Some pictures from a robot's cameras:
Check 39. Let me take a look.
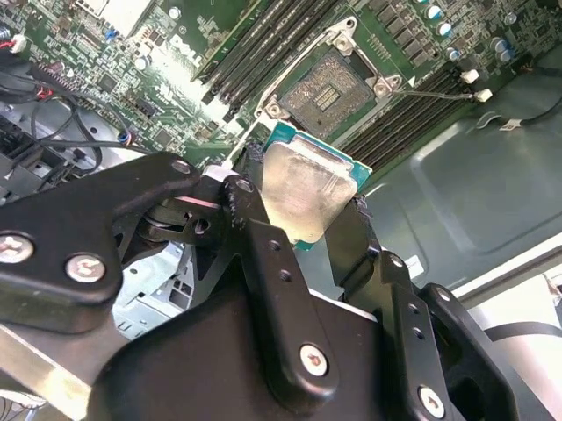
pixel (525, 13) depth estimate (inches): 9.5
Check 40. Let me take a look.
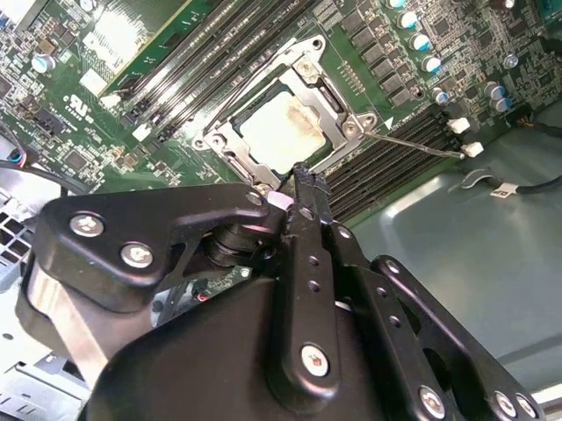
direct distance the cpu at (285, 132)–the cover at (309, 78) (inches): 1.3
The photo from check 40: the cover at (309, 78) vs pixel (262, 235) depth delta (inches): 3.6
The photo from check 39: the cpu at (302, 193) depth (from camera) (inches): 5.8
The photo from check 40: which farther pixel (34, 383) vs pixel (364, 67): pixel (34, 383)
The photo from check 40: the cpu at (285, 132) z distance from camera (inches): 8.4
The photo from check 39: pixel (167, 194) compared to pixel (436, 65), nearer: pixel (167, 194)
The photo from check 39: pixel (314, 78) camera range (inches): 10.5
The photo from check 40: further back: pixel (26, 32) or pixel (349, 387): pixel (26, 32)
